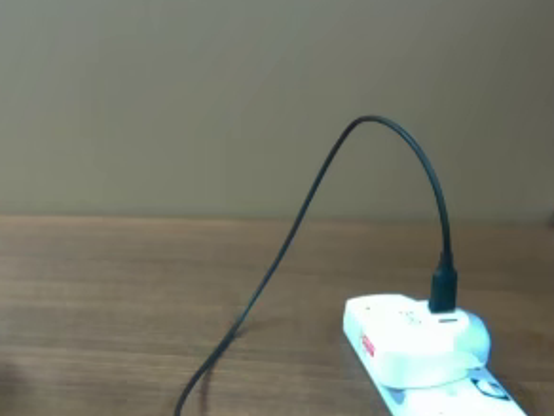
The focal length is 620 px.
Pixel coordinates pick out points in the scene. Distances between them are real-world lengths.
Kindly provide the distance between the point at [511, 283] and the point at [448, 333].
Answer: ~201 millimeters
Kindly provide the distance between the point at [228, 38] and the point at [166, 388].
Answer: ~333 millimeters
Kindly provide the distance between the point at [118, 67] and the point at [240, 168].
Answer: ~155 millimeters
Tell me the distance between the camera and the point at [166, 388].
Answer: ~386 millimeters
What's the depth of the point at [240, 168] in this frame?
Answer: ~627 millimeters
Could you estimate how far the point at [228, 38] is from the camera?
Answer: ~576 millimeters
